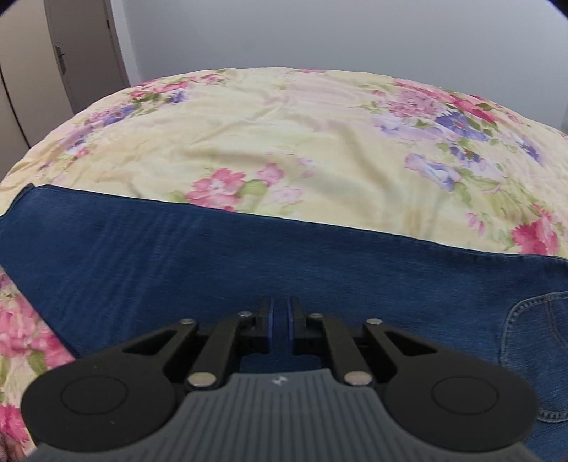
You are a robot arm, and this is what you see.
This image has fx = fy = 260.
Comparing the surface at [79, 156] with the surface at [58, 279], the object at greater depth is the surface at [79, 156].
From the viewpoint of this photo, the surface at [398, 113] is 42 centimeters away.
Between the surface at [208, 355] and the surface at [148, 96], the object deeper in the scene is the surface at [148, 96].
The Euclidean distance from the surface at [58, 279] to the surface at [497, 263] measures 47 centimeters.
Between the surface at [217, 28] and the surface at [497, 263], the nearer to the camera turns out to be the surface at [497, 263].
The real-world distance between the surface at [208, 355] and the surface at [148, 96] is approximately 81 centimeters.
